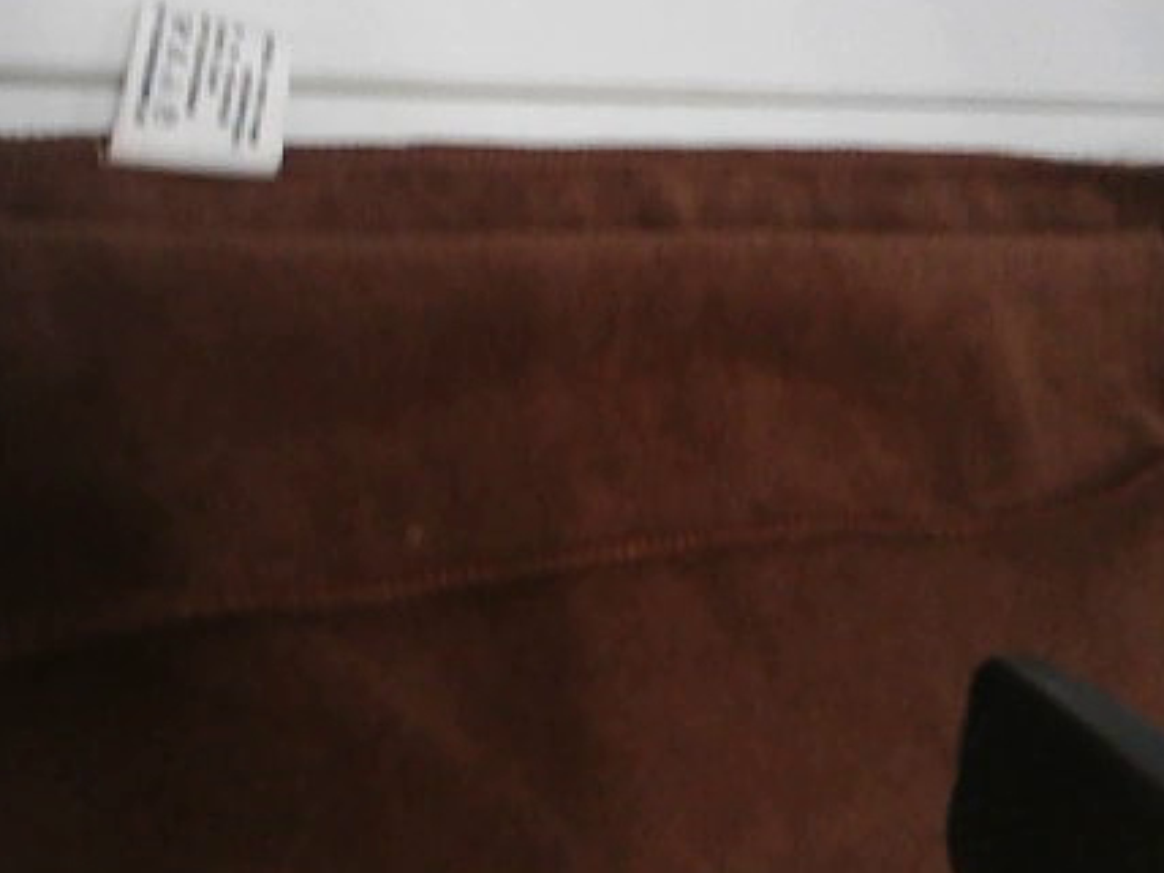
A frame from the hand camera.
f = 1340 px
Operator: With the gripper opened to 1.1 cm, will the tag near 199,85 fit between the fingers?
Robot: No
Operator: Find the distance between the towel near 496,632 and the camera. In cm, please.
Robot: 21.8 cm
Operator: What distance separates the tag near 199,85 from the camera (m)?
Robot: 0.219 m
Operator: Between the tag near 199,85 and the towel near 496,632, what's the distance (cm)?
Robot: 10.1 cm
